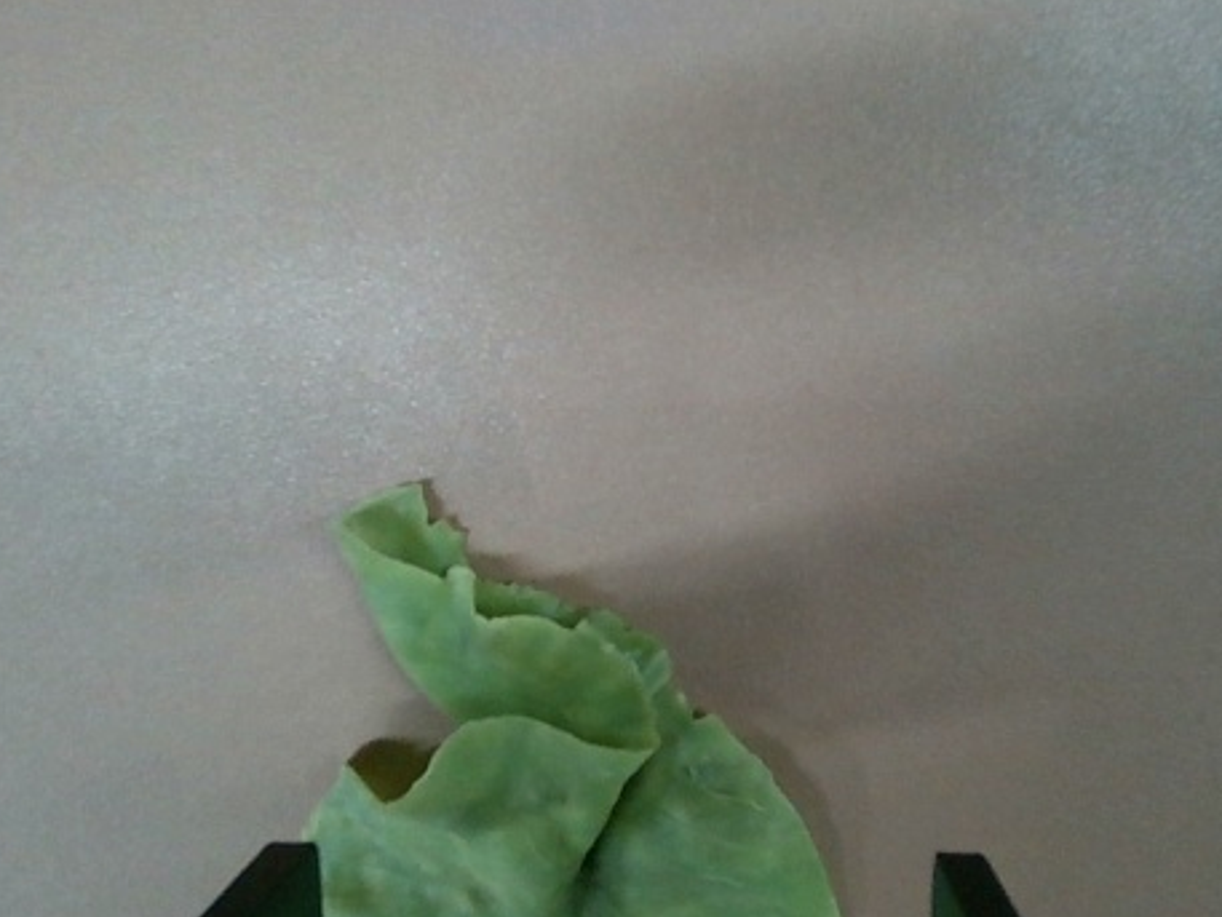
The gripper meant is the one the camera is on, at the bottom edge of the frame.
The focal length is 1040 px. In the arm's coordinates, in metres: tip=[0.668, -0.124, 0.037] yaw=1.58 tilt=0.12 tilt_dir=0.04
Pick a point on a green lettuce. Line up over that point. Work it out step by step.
Green lettuce: pixel (581, 907)
Going straight down, the gripper lands at: (638, 801)
Offset right in the image ≈ -0.012 m
Offset up in the image ≈ -0.023 m
Image right, in the arm's axes = (cos(yaw), sin(yaw)) = (cos(1.58), sin(1.58)) = (-0.009, 1.000)
Image up, in the arm's axes = (-sin(yaw), cos(yaw)) = (-1.000, -0.009)
Move = offset right × image right + offset up × image up = -0.012 × (-0.009, 1.000) + (-0.023) × (-1.000, -0.009) = (0.023, -0.012) m
Goal = tip + move = (0.668, -0.124) + (0.023, -0.012) = (0.691, -0.136) m
Length of the move = √(0.023² + (-0.012)²) = 0.026 m
Lined up already (within 0.02 m)? 0.026 ≥ 0.02, so no
